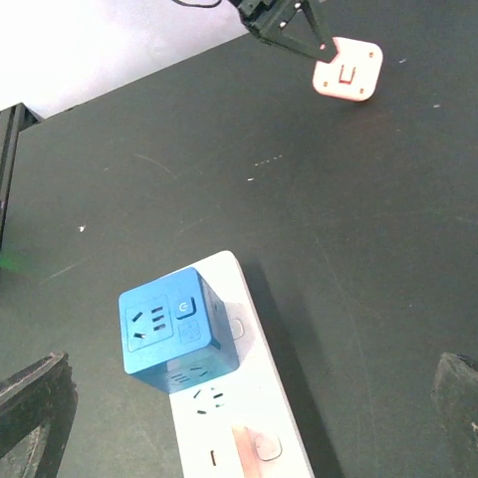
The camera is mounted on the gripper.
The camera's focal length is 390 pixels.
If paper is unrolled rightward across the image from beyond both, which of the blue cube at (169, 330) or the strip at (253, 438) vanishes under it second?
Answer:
the strip
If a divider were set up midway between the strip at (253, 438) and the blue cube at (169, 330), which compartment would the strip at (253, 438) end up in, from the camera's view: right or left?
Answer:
right
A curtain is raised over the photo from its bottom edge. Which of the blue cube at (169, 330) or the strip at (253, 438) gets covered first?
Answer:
the strip
